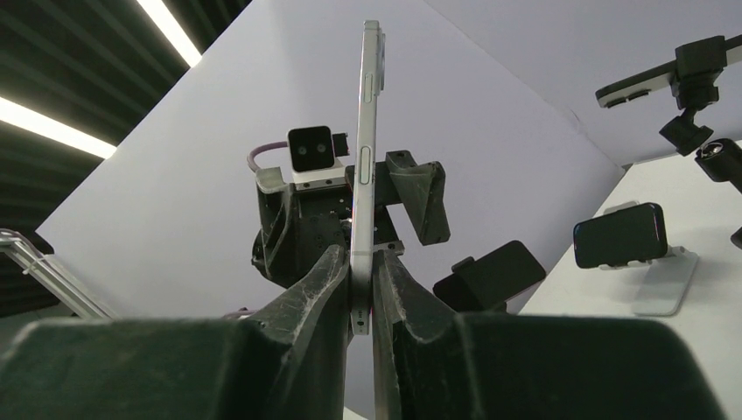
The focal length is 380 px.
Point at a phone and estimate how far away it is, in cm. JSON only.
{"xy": [622, 236], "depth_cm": 52.7}
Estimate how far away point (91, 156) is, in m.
3.177
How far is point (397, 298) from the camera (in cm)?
9.0
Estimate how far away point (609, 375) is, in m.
0.031
